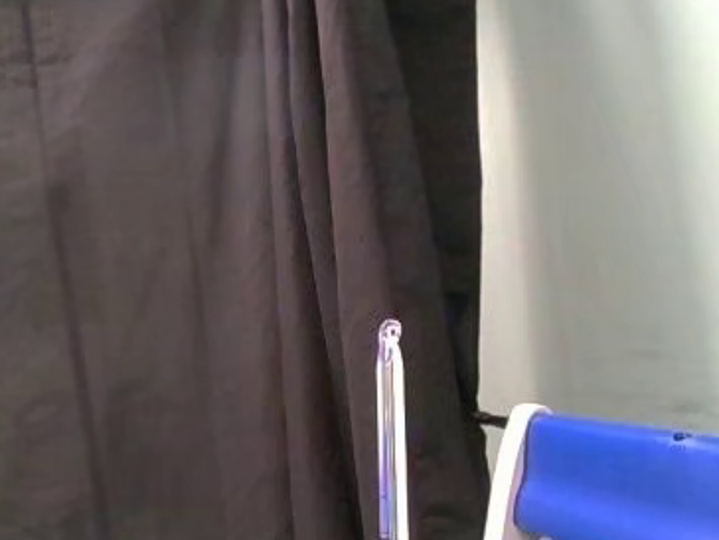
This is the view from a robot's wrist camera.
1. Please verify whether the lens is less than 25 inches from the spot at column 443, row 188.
no
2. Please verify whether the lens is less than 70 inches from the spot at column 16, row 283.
yes
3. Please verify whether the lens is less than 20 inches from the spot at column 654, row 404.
no
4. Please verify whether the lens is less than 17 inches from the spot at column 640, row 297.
no
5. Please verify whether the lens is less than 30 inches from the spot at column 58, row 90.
no
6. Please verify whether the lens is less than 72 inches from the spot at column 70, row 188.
yes
